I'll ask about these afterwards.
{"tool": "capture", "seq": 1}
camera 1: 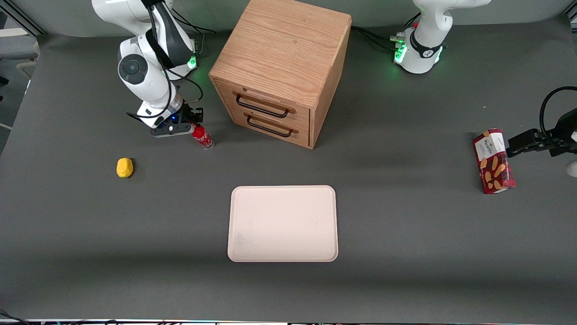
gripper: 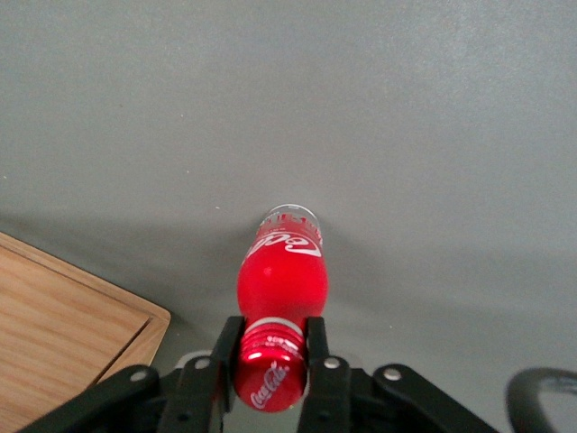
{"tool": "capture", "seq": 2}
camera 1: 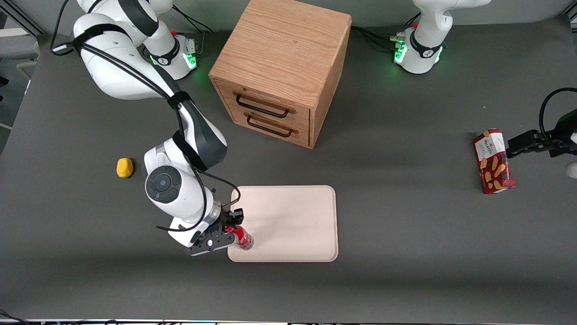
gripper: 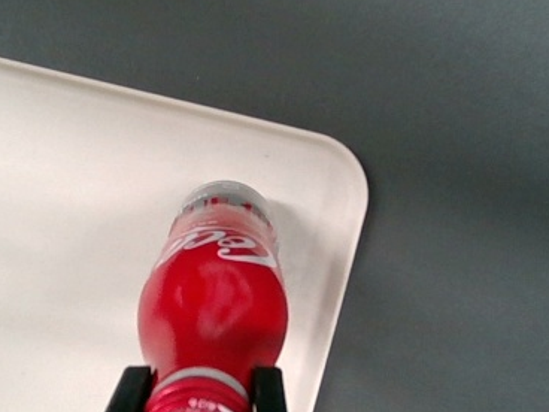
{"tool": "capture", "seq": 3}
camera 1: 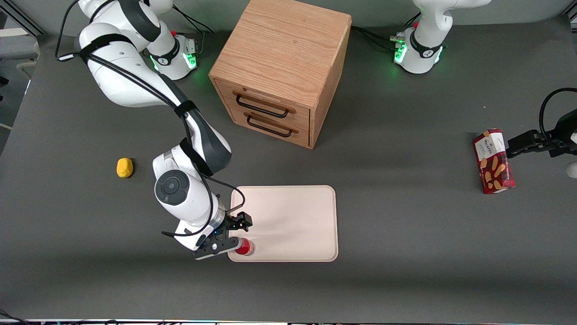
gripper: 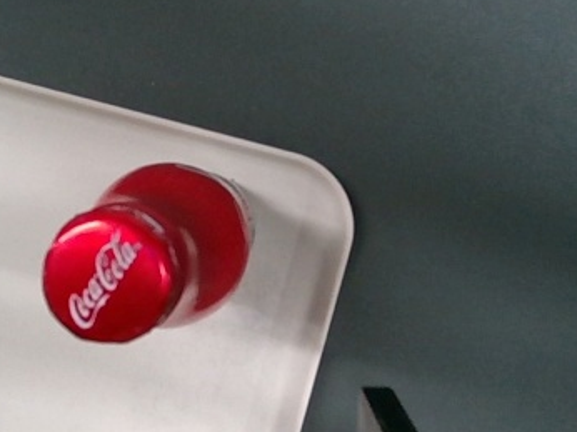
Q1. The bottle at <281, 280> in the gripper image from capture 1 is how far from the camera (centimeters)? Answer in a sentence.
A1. The scene depth at the bottle at <281, 280> in the gripper image from capture 1 is 16.2cm.

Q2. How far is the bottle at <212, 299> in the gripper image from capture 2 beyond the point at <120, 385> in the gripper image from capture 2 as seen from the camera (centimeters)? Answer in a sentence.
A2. Depth-wise, the bottle at <212, 299> in the gripper image from capture 2 exceeds the point at <120, 385> in the gripper image from capture 2 by 3.9cm.

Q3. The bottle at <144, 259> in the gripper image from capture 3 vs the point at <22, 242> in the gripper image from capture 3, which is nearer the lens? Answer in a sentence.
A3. In the depth comparison of the bottle at <144, 259> in the gripper image from capture 3 and the point at <22, 242> in the gripper image from capture 3, the closer one is the bottle at <144, 259> in the gripper image from capture 3.

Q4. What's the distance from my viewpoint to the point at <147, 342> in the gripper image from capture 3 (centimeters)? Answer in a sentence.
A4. The point at <147, 342> in the gripper image from capture 3 sits 31.5cm from the camera.

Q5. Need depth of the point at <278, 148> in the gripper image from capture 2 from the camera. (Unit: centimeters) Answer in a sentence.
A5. Seen from the camera, the point at <278, 148> in the gripper image from capture 2 lies at a depth of 33.7cm.

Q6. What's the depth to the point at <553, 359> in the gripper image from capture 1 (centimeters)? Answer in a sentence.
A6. From the lens, the point at <553, 359> in the gripper image from capture 1 is about 33.6cm away.

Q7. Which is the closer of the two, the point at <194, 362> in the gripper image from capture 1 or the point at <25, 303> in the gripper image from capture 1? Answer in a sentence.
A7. Of the point at <25, 303> in the gripper image from capture 1 and the point at <194, 362> in the gripper image from capture 1, the one nearer the lens is the point at <194, 362> in the gripper image from capture 1.

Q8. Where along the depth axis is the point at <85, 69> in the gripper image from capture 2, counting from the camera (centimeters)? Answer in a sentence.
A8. Measured from the camera, the point at <85, 69> in the gripper image from capture 2 is 33.6cm away.

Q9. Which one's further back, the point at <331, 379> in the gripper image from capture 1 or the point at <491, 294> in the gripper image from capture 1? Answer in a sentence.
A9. Seen from the camera, of the point at <331, 379> in the gripper image from capture 1 and the point at <491, 294> in the gripper image from capture 1 the further one is the point at <491, 294> in the gripper image from capture 1.

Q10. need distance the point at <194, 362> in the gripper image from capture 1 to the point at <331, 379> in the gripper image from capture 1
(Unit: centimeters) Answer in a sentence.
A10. A string stretched from the point at <194, 362> in the gripper image from capture 1 to the point at <331, 379> in the gripper image from capture 1 would measure 4.3cm.

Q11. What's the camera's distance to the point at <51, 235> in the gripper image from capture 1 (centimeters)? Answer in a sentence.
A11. The z-distance from the camera to the point at <51, 235> in the gripper image from capture 1 is 31.6cm.

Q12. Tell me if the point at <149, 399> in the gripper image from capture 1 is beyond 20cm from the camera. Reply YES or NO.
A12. NO

